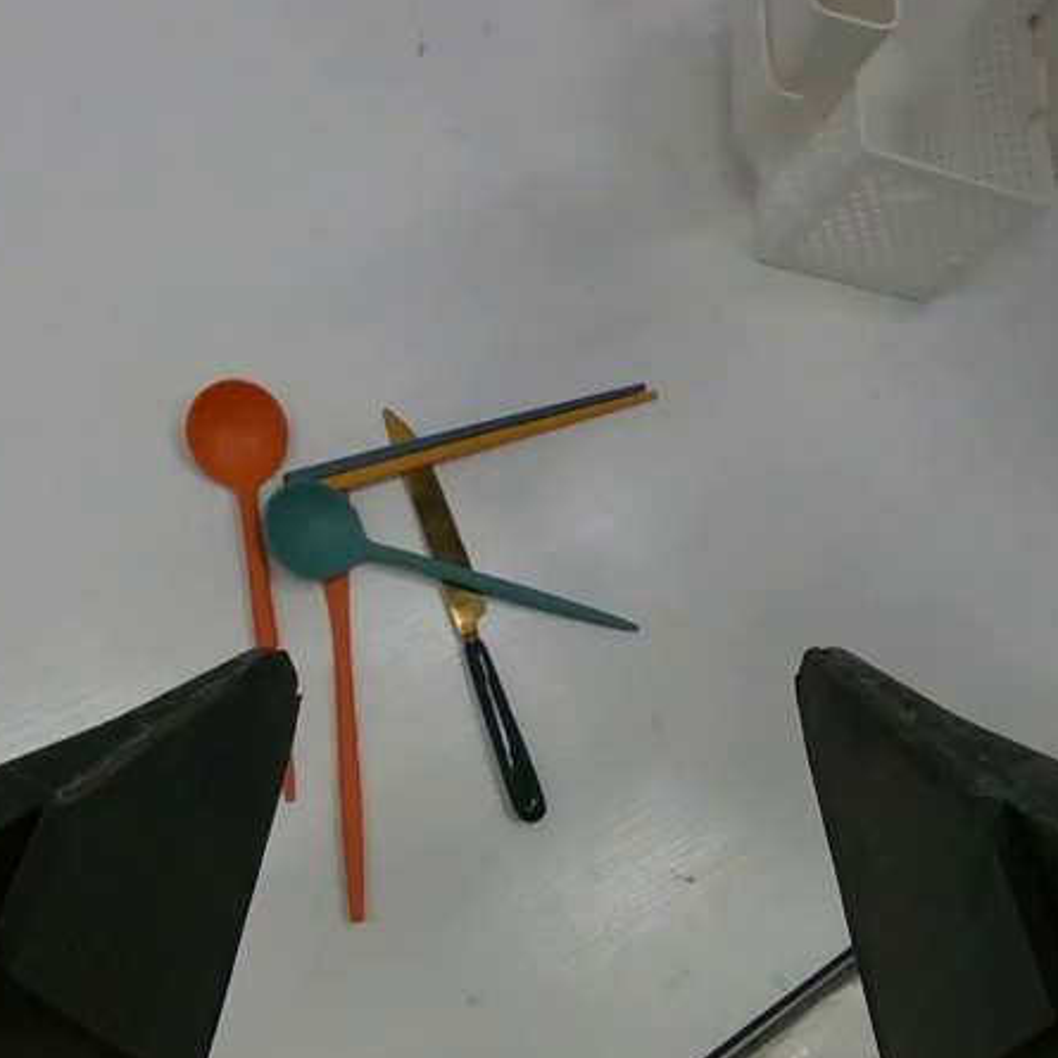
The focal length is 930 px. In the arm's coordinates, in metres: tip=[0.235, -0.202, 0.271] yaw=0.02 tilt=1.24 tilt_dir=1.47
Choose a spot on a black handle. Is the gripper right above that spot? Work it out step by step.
Black handle: at (519, 778)
Spot straight below the gripper: (363, 796)
Gap right in the picture ≈ 0.066 m
Gap up in the picture ≈ 0.010 m
Picture right, in the arm's axes = (cos(yaw), sin(yaw)) = (cos(0.02), sin(0.02)) = (1.000, 0.020)
Picture up, in the arm's axes = (-sin(yaw), cos(yaw)) = (-0.020, 1.000)
Move = gap right * picture right + gap up * picture up = 0.066 * (1.000, 0.020) + 0.010 * (-0.020, 1.000) = (0.066, 0.011) m
New position = tip + move = (0.235, -0.202) + (0.066, 0.011) = (0.301, -0.191) m
Distance to move = sqrt(0.066^2 + 0.011^2) = 0.067 m
Lined up (within 0.02 m)? 0.067 >= 0.02, so no
